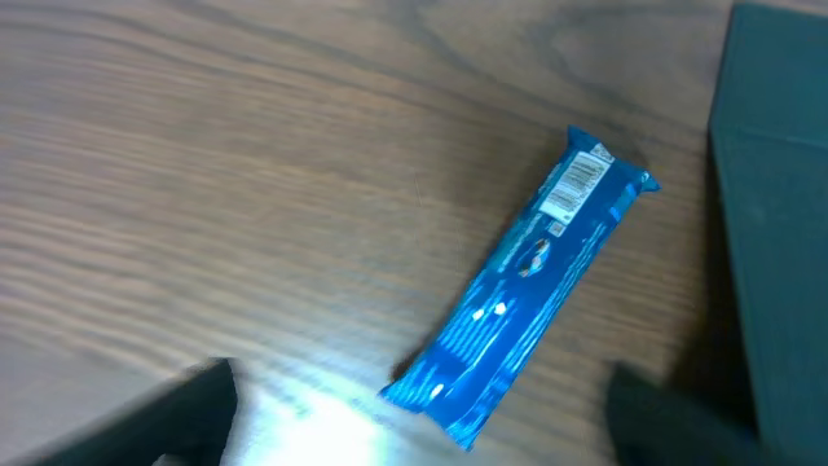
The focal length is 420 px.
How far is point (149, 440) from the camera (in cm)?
6.6
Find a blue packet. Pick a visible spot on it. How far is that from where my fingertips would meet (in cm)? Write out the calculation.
Where the fingertips would meet: pixel (413, 382), depth ~ 9.5 cm
Blue packet: pixel (453, 386), depth ~ 20.6 cm
Forward = object depth - fingertip depth = 20.6 - 9.5 = 11.1 cm
Right of the fingertips ~ 1.8 cm
Down from the fingertips ~ 4.1 cm
Total distance = sqrt(forward**2 + right**2 + down**2) = sqrt(11.1**2 + 1.8**2 + 4.1**2) = 12.0 cm
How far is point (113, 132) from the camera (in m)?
0.27
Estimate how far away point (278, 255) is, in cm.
25.3
